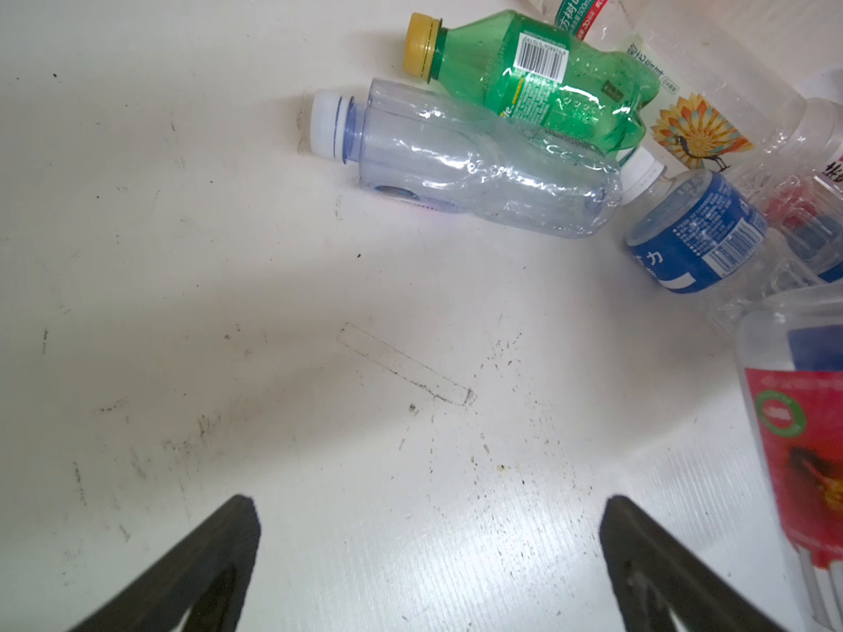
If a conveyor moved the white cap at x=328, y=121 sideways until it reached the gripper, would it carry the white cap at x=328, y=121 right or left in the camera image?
right

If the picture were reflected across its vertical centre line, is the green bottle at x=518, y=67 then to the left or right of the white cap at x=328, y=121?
left

